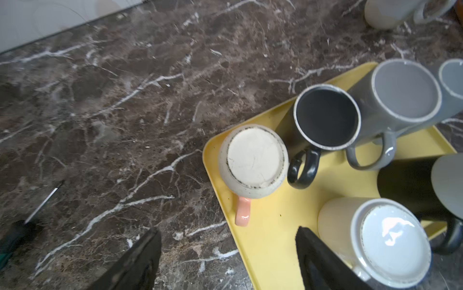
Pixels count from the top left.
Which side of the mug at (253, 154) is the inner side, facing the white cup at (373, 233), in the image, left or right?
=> right
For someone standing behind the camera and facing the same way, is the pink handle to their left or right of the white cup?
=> left
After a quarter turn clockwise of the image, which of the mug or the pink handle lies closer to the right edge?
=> the mug
